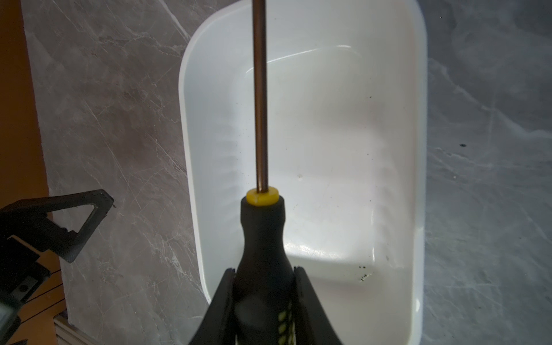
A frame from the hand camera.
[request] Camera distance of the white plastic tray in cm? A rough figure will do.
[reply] 17
